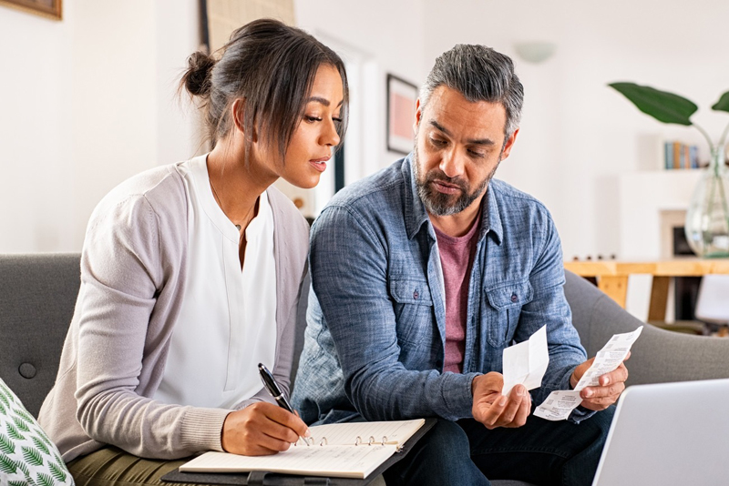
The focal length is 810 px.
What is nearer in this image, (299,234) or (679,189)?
(299,234)

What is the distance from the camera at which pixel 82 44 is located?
3.15 m

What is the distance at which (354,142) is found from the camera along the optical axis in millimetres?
5316

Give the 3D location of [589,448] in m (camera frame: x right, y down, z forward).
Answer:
(0.40, 0.37, 1.45)

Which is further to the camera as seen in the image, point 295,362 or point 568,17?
point 568,17

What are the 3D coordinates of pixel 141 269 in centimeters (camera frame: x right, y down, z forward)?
(-32, 4, 118)

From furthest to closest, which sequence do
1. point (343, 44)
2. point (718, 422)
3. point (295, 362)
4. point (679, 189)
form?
point (679, 189), point (343, 44), point (295, 362), point (718, 422)

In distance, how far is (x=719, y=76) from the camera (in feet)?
18.9

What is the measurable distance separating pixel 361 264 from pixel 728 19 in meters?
5.27

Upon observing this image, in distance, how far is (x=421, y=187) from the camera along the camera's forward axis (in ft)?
5.15

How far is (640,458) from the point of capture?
1.04 metres

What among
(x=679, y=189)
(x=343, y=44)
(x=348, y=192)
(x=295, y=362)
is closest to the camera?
(x=348, y=192)

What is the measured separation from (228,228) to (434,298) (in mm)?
428

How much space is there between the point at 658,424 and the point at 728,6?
556 centimetres

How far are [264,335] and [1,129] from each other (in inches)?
72.3

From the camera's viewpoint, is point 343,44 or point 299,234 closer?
point 299,234

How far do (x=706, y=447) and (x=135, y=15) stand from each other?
274cm

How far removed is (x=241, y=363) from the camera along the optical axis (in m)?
1.37

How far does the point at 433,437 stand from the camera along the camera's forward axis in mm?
1246

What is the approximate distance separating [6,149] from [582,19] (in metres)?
4.50

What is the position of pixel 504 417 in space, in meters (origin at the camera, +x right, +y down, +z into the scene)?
(0.21, 0.26, 1.20)

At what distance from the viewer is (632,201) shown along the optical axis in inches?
230

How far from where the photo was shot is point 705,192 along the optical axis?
3.19 metres
